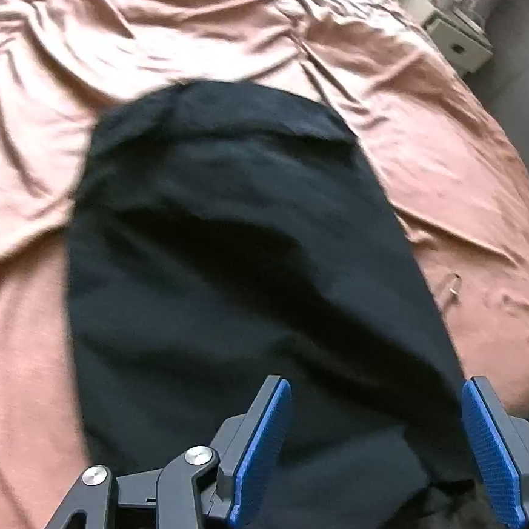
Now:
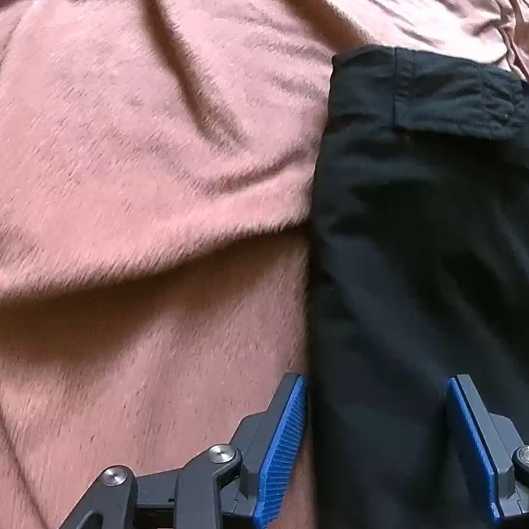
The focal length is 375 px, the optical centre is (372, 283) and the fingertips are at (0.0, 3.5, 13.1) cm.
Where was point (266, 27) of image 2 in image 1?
[65, 122]
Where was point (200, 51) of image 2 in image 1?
[27, 152]
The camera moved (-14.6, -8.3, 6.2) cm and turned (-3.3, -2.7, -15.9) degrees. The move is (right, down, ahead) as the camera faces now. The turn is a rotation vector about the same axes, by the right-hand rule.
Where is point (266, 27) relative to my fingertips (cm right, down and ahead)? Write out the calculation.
Same point in image 1: (65, 122)
Lens distortion: too large to triangulate
Estimated depth ≈ 14.9 cm
Right of the camera ≈ -5.3 cm
Down from the camera ≈ -12.7 cm
Offset = (right, down, depth) - fingertips = (-5.3, -12.7, 14.9) - (0.0, 3.5, 13.1) = (-5.3, -16.2, 1.8) cm
If I closed now, would that point be between the fingertips? no
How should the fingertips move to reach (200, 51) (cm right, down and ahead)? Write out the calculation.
Same point in image 1: (27, 152)
Lens distortion: too large to triangulate
Estimated depth ≈ 11.8 cm
Right of the camera ≈ -7.0 cm
Down from the camera ≈ -9.4 cm
Offset = (right, down, depth) - fingertips = (-7.0, -9.4, 11.8) - (0.0, 3.5, 13.1) = (-7.0, -12.9, -1.3) cm
If I closed now, would that point be between the fingertips? no
